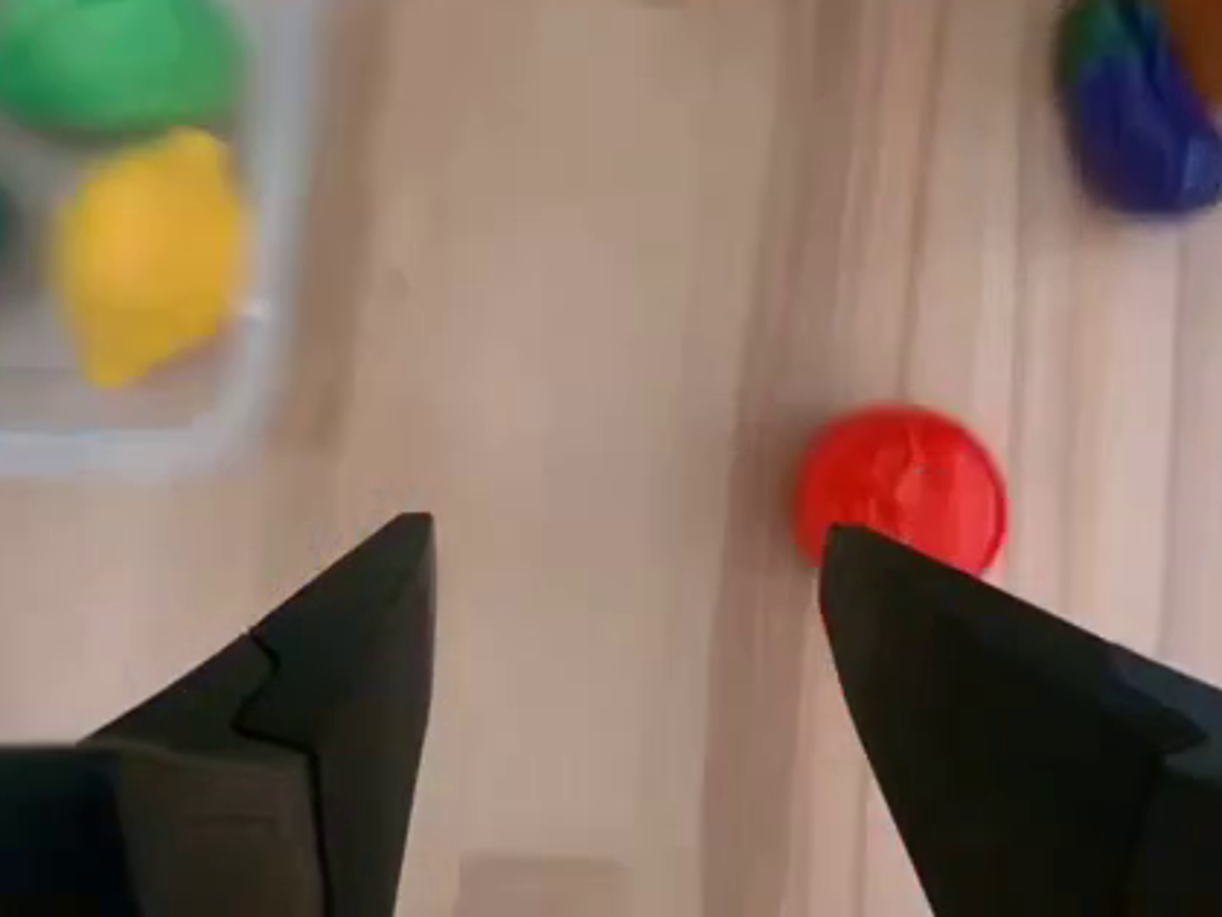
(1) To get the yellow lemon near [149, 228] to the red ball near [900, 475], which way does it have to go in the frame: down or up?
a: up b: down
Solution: b
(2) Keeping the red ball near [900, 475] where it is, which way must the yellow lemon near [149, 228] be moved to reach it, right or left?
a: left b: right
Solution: b
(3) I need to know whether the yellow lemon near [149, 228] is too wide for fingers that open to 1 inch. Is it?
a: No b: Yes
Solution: b
